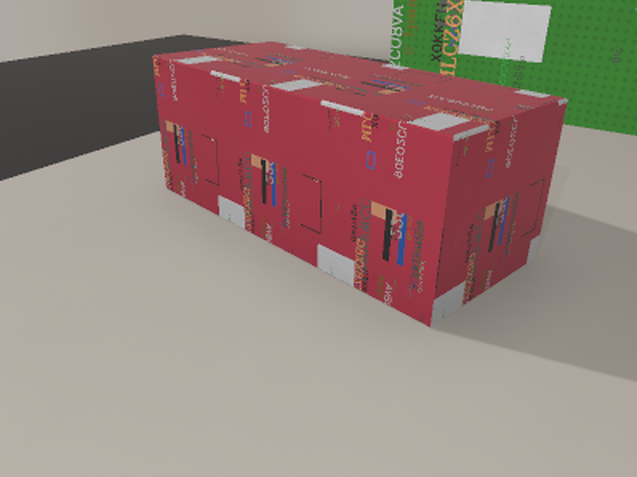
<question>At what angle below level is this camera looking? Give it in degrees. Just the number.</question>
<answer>27</answer>
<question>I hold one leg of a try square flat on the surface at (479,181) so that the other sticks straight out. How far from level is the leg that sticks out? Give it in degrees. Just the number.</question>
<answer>0</answer>
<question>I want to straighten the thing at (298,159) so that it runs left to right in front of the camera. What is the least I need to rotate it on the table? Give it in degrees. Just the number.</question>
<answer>46</answer>
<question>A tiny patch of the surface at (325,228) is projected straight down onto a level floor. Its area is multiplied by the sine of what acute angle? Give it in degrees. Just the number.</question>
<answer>0</answer>
